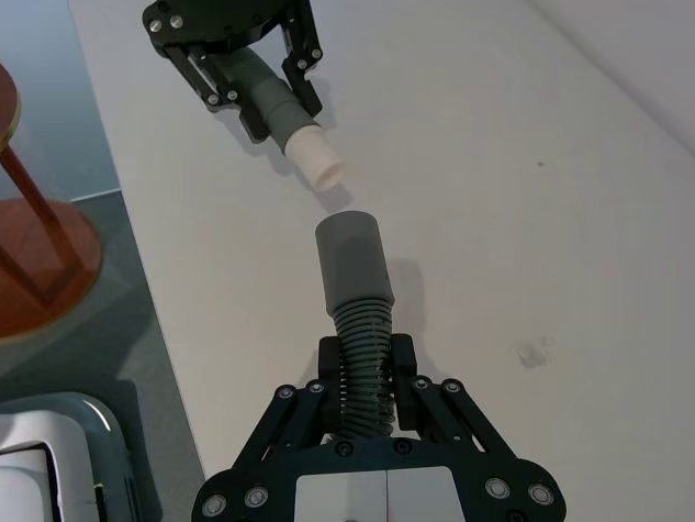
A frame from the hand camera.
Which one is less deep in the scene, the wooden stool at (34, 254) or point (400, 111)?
point (400, 111)
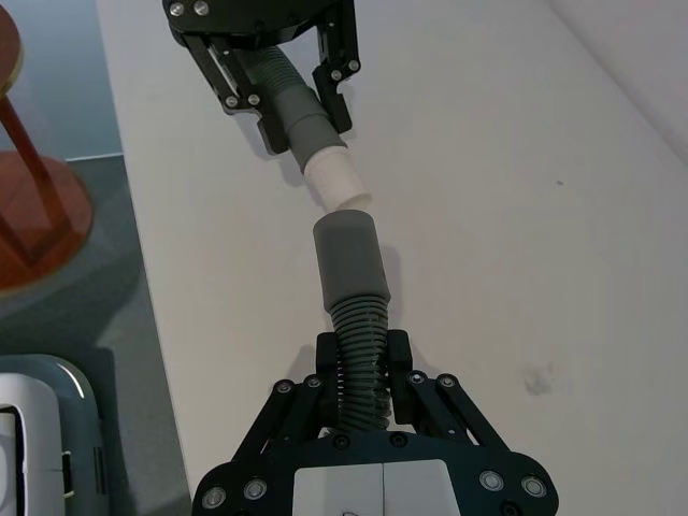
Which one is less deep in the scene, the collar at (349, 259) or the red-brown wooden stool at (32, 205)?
the collar
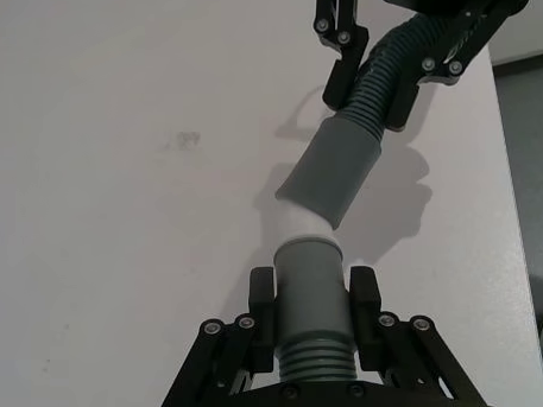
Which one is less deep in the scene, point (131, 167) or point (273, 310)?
point (273, 310)
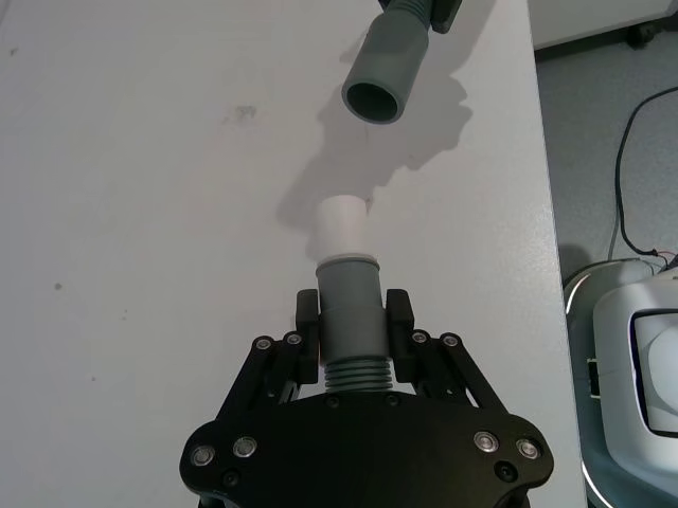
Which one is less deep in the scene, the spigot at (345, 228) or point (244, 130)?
the spigot at (345, 228)
